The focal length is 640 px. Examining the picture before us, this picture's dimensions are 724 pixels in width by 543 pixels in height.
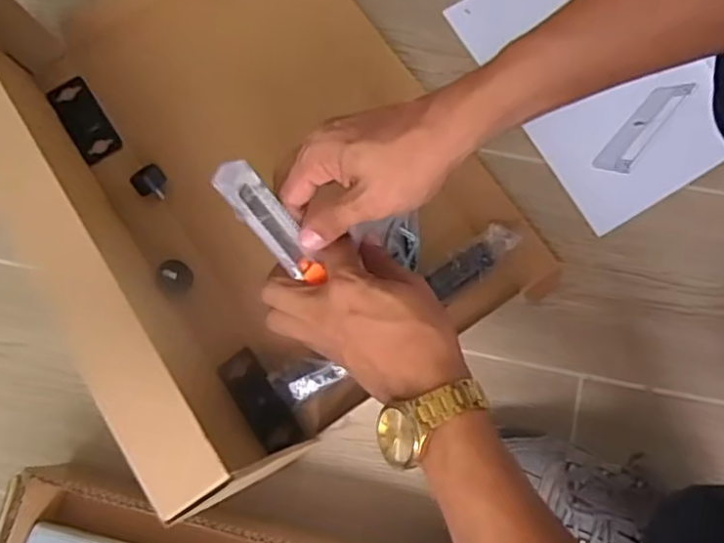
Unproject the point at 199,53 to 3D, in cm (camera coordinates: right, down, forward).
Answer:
(-16.3, -22.0, 65.4)

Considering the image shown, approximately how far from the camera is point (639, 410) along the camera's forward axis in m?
0.57

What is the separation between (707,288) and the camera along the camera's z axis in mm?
599

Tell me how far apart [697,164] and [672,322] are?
158 mm

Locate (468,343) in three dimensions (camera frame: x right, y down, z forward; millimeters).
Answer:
(98, 66, 589)

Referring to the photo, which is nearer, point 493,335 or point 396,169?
point 396,169

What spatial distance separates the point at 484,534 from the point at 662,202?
42.3 centimetres

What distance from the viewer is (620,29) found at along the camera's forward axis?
1.036ft

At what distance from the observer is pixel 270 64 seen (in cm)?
65.5

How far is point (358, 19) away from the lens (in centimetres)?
65.8

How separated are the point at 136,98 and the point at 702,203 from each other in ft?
1.86

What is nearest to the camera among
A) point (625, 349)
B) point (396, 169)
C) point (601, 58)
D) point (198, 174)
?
point (601, 58)

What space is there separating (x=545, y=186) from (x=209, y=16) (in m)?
0.38

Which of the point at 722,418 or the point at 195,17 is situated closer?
the point at 722,418

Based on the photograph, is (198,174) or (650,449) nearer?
(650,449)

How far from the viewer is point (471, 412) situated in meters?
0.36

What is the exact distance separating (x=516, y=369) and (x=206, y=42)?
444 mm

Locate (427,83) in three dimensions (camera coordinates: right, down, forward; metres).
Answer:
(0.066, -0.190, 0.650)

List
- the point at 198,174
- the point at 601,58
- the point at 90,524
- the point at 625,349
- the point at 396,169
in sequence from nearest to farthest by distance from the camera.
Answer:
the point at 601,58, the point at 396,169, the point at 90,524, the point at 625,349, the point at 198,174

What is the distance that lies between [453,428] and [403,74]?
406mm

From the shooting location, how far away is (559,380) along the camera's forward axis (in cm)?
57.7

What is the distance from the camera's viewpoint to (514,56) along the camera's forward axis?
346 millimetres

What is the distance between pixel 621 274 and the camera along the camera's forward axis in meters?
0.60
